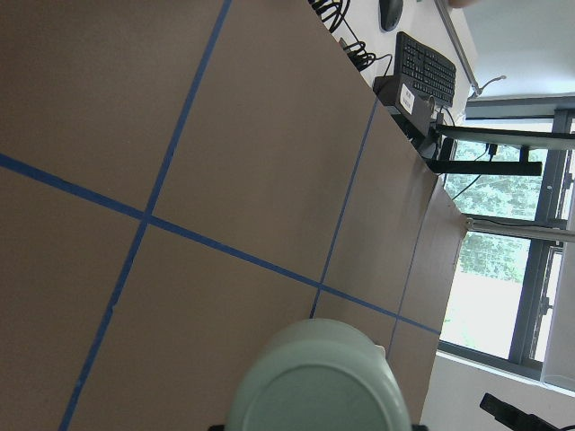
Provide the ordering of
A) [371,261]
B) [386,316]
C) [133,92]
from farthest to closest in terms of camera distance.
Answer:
[386,316] → [371,261] → [133,92]

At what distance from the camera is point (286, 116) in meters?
0.629

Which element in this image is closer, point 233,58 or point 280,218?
point 233,58

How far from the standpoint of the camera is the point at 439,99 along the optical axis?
129.3cm

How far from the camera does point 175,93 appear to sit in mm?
477

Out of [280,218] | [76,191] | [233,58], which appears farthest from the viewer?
[280,218]

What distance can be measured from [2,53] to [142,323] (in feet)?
0.990

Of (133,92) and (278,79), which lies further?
(278,79)

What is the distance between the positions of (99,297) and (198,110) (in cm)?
24.1

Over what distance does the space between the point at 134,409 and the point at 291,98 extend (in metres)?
0.470

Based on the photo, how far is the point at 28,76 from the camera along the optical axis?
0.361 meters

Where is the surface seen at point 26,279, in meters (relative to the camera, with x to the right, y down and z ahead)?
(-0.238, 0.057, 0.380)

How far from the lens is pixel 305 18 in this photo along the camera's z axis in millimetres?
635

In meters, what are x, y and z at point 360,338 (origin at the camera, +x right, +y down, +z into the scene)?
(0.027, 0.045, 0.154)

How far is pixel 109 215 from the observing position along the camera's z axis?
0.433m

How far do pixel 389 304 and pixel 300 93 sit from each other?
593 mm

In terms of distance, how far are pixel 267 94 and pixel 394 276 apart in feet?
1.988

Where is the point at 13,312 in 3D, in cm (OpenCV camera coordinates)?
(-24.7, 8.6, 37.6)

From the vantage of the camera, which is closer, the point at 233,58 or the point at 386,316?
the point at 233,58

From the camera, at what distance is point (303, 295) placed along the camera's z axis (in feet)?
2.383

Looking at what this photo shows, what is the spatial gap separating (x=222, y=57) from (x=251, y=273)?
29.8 cm

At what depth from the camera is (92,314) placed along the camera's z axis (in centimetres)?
43.3

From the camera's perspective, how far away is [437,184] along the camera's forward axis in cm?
116.8
